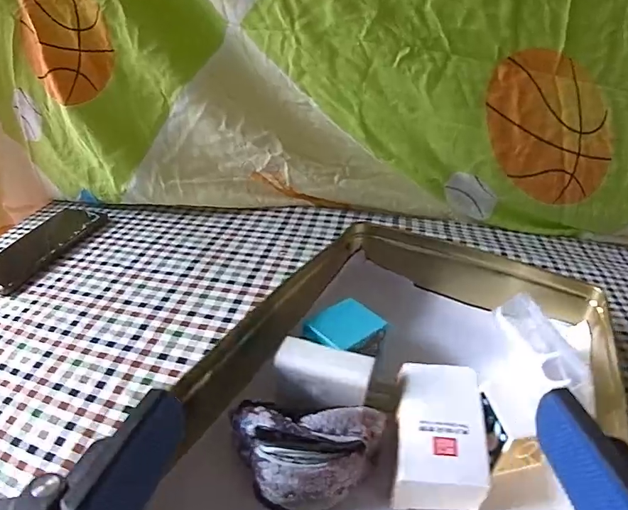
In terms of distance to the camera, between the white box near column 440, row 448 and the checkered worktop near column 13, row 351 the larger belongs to the checkered worktop.
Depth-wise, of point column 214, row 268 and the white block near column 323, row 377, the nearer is the white block near column 323, row 377.
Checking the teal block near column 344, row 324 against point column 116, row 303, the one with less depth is the teal block near column 344, row 324.
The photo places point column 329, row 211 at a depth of 47 cm.
